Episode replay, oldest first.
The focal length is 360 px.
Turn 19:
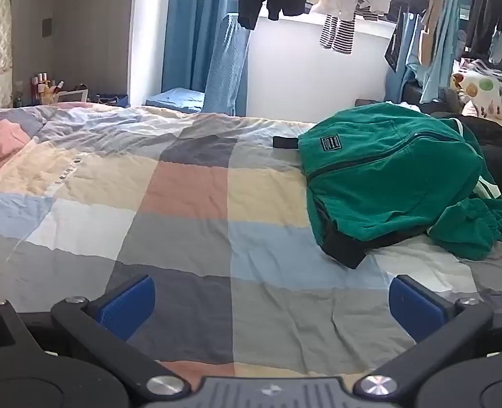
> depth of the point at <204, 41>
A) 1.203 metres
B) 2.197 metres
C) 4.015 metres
B) 2.197 metres
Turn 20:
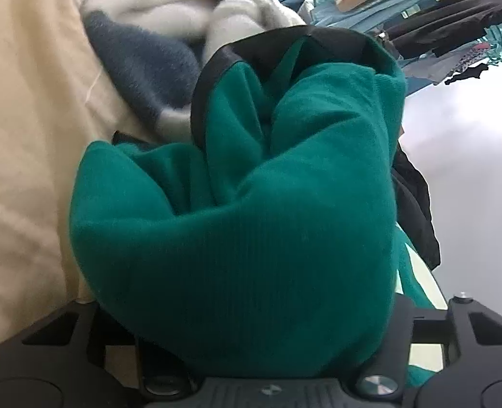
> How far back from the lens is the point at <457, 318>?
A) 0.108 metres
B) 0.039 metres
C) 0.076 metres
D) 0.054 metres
C) 0.076 metres
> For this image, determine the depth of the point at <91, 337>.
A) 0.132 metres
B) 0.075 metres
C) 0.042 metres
B) 0.075 metres
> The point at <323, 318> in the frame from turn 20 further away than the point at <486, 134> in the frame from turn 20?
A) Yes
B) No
B) No
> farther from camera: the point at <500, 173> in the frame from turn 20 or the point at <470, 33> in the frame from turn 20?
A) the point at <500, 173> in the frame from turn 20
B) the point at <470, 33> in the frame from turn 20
A) the point at <500, 173> in the frame from turn 20
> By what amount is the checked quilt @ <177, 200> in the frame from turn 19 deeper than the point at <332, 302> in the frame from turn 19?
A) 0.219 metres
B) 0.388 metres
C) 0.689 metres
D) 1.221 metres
A) 0.219 metres
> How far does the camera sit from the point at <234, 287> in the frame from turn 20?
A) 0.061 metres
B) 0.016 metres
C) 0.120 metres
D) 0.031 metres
A) 0.061 metres
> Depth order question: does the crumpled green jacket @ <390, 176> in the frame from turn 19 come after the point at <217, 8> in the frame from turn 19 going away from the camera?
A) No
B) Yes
A) No
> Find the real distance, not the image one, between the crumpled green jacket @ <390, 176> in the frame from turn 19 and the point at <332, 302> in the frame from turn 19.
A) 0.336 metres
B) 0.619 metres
A) 0.336 metres
